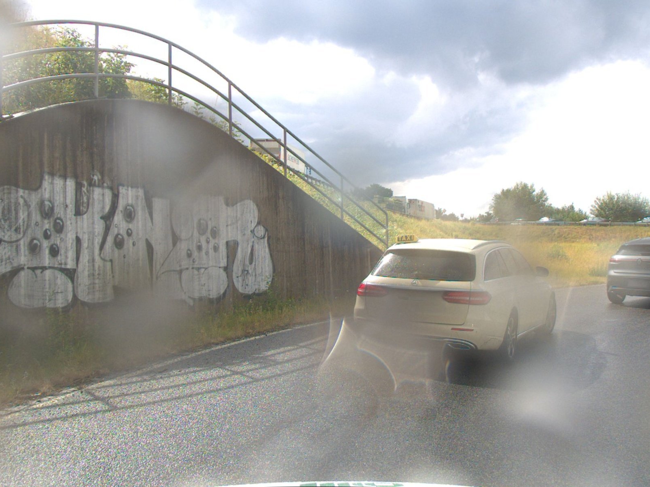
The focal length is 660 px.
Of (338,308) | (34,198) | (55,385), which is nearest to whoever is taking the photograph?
(55,385)

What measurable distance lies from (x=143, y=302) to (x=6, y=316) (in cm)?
325

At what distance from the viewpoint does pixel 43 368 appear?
7.42 meters

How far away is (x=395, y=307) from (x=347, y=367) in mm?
866

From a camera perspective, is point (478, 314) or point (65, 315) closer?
point (478, 314)

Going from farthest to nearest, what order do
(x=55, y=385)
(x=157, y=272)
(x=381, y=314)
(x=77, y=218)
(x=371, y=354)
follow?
(x=157, y=272)
(x=77, y=218)
(x=371, y=354)
(x=381, y=314)
(x=55, y=385)

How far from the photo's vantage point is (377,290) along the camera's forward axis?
25.3 ft

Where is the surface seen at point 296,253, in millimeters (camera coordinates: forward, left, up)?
(14893, 652, -210)

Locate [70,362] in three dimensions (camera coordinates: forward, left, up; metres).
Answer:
(7.51, 2.92, -1.31)

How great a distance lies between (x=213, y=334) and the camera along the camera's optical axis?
9.59m

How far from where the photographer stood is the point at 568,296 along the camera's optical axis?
55.1 ft

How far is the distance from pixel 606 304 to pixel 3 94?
12949mm

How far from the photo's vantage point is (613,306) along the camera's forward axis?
575 inches

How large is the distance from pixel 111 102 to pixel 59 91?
813 millimetres

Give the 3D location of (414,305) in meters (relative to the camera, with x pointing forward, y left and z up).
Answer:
(7.55, -1.03, -0.68)

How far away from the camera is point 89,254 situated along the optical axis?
10012 mm

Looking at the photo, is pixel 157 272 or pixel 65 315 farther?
pixel 157 272

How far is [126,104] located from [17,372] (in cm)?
498

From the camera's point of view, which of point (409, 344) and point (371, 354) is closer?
point (409, 344)

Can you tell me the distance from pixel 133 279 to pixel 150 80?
3822mm

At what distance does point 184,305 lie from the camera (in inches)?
470

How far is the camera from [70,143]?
381 inches

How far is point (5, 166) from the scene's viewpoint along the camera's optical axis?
8.59 meters
